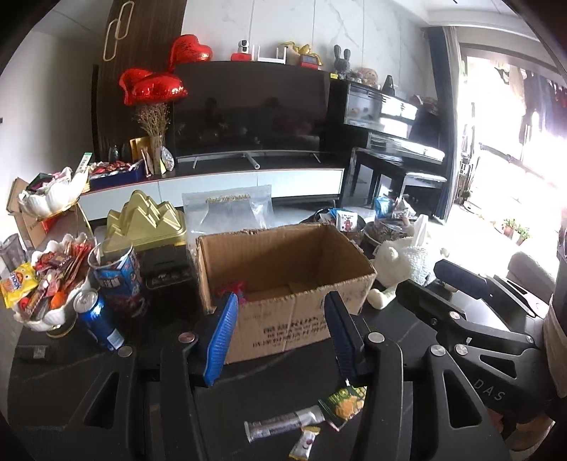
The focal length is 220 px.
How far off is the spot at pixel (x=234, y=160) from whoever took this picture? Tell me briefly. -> It's 150.5 cm away.
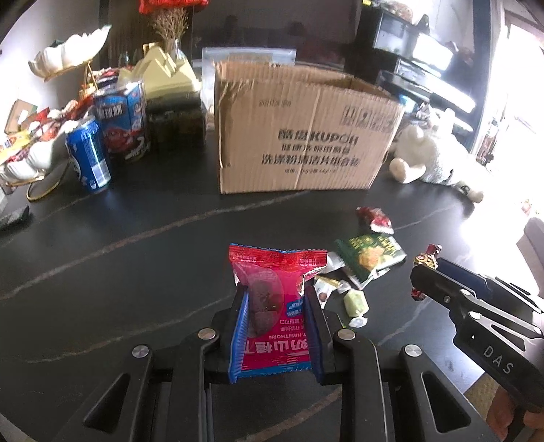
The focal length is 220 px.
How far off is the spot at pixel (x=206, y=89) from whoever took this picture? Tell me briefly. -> It's 41.8 cm away.
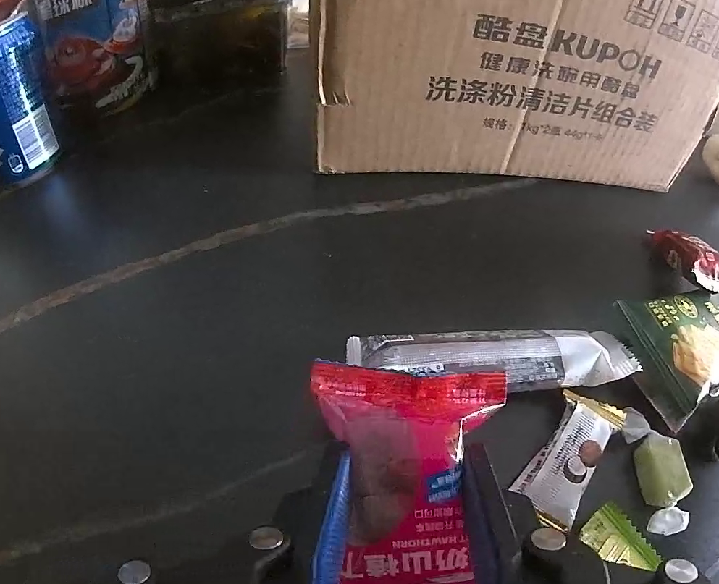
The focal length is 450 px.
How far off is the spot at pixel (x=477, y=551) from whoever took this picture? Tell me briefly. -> It's 8.3 cm away.
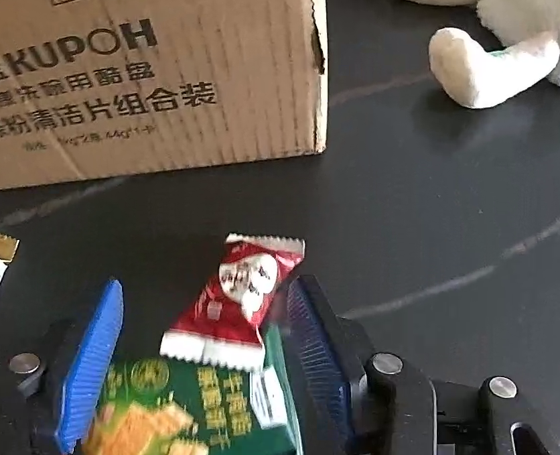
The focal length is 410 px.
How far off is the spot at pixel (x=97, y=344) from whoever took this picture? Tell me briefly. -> It's 9.3 cm away.
